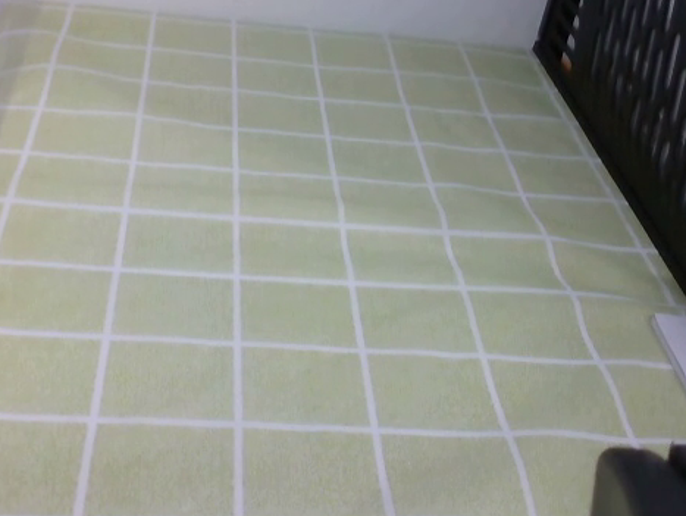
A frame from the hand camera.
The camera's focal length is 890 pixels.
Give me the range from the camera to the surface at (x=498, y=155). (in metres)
Approx. 0.482m
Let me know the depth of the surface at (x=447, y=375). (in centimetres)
Approx. 33.8cm
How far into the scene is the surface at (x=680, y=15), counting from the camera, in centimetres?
Approx. 43.2cm
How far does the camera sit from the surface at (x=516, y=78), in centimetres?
Approx. 56.5cm
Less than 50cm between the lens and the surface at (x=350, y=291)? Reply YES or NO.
YES
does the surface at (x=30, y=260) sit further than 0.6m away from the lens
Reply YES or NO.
NO
